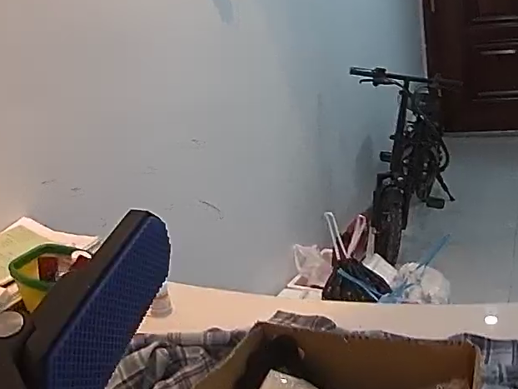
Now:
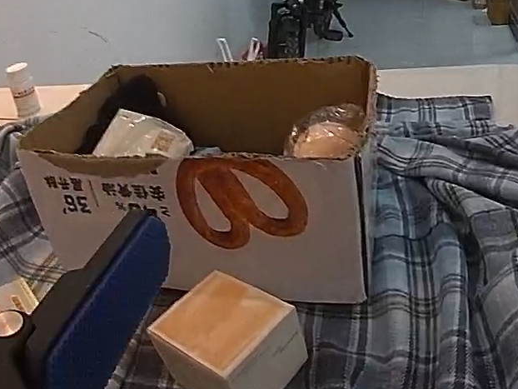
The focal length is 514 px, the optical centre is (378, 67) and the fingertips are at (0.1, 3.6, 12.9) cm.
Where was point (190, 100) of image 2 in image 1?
[325, 357]
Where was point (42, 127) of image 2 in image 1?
[204, 376]
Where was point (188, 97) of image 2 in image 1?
[324, 354]
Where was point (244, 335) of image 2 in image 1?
out of view
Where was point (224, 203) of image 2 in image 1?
out of view
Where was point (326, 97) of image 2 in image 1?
[440, 372]
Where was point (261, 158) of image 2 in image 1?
out of view
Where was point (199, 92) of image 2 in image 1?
[333, 353]
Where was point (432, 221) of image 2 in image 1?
out of view
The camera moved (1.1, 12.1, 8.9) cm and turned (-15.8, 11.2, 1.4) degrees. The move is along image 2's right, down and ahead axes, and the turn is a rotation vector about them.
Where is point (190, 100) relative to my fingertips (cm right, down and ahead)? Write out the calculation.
In image 1: (325, 357)
Lens distortion: too large to triangulate
Depth by eye ~ 35.8 cm
Right of the camera ~ -13.8 cm
Down from the camera ~ 2.4 cm
From the fingertips = (right, down, depth) - fingertips = (-13.8, 2.4, 35.8) - (0.1, 3.6, 12.9) = (-13.9, -1.2, 22.9) cm
Is that point where the fingertips would close? no
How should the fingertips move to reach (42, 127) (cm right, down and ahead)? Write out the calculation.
In image 1: (204, 376)
Lens distortion: too large to triangulate
Depth by eye ~ 27.6 cm
Right of the camera ~ -21.6 cm
Down from the camera ~ 3.8 cm
From the fingertips = (right, down, depth) - fingertips = (-21.6, 3.8, 27.6) - (0.1, 3.6, 12.9) = (-21.7, 0.2, 14.7) cm
Is that point where the fingertips would close? no
